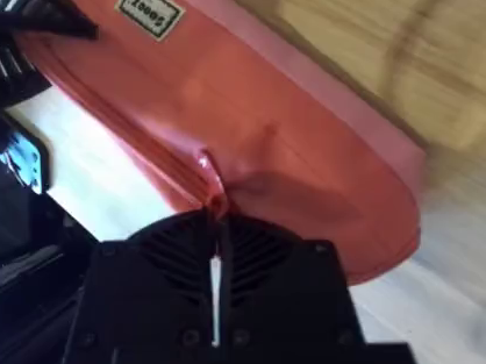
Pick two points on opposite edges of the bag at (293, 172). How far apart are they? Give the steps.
Physical span ≈ 19.4 cm
Endpoints: (99, 26), (406, 257)
Span in the image = sqrt((406 - 99)^2 + (257 - 26)^2) = 384 px
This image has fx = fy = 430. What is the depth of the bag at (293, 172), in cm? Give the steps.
Depth = focal length * physical span / span in the image = 430 * 19.4 / 384 = 21.7 cm
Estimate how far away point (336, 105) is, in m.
0.20
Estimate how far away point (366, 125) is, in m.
0.19
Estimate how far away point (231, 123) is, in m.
0.20
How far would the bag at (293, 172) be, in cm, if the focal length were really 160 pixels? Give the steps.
Depth = focal length * physical span / span in the image = 160 * 19.4 / 384 = 8.1 cm
